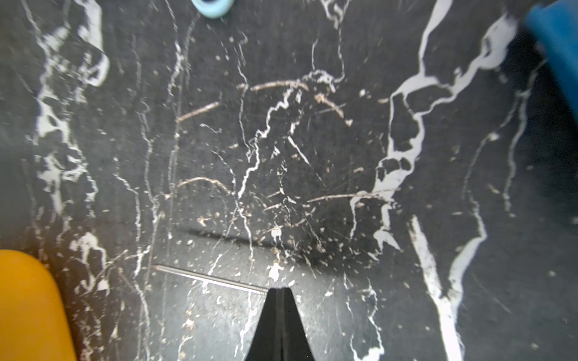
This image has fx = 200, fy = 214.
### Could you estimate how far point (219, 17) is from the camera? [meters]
It's roughly 0.116 meters from the lens.

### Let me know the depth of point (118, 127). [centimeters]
I'd estimate 13.1 centimeters.

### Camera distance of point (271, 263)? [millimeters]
About 118 millimeters.

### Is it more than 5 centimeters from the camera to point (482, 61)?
Yes.

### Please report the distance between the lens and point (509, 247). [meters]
About 0.096 meters.

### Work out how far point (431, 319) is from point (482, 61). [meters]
My estimate is 0.119 meters.

